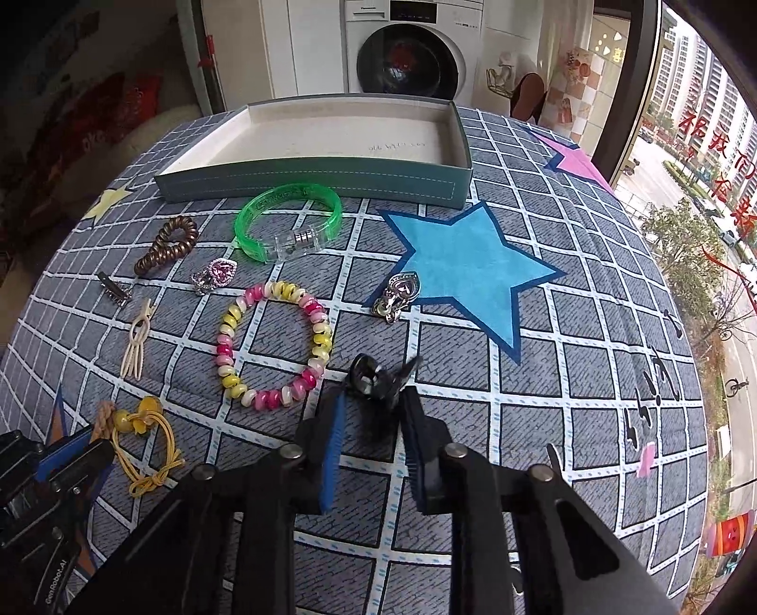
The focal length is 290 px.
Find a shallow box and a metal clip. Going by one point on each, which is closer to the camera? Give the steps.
Shallow box: at (369, 146), depth ≈ 25.3 cm
Metal clip: at (403, 289), depth ≈ 15.7 cm
Comparison: 15.7 < 25.3
Closer: metal clip
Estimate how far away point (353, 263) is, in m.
0.173
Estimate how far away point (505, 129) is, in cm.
31.4
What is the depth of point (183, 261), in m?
0.181
